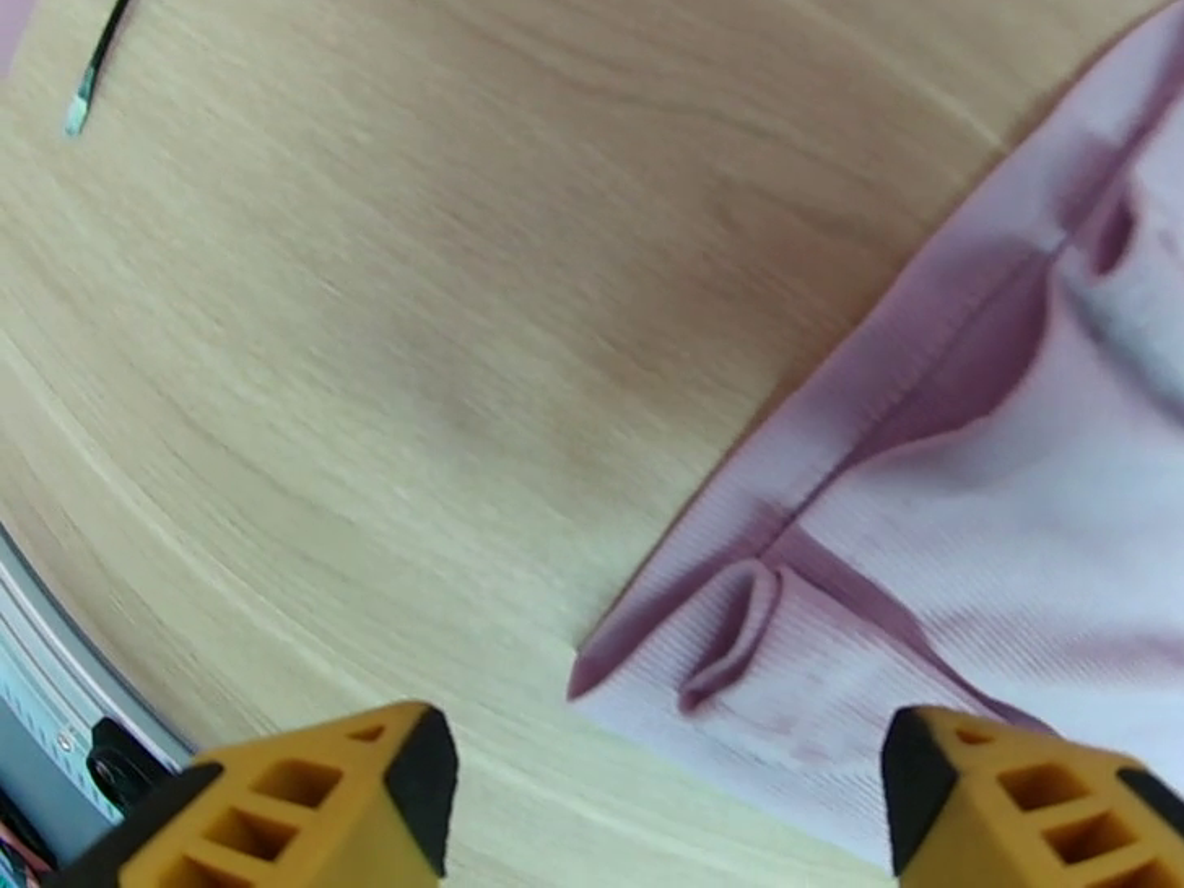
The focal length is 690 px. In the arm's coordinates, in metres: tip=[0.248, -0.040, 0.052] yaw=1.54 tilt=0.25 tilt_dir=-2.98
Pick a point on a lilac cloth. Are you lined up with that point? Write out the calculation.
Lilac cloth: pixel (1023, 508)
Where the gripper would land: (684, 590)
Gap right in the picture ≈ 0.070 m
Gap up in the picture ≈ 0.018 m
Picture right, in the arm's axes = (cos(yaw), sin(yaw)) = (cos(1.54), sin(1.54)) = (0.031, 1.000)
Picture up, in the arm's axes = (-sin(yaw), cos(yaw)) = (-1.000, 0.031)
Move = gap right * picture right + gap up * picture up = 0.070 * (0.031, 1.000) + 0.018 * (-1.000, 0.031) = (-0.016, 0.071) m
New position = tip + move = (0.248, -0.040) + (-0.016, 0.071) = (0.232, 0.031) m
Distance to move = sqrt((-0.016)^2 + 0.071^2) = 0.073 m
Lined up (within 0.02 m)? 0.073 >= 0.02, so no
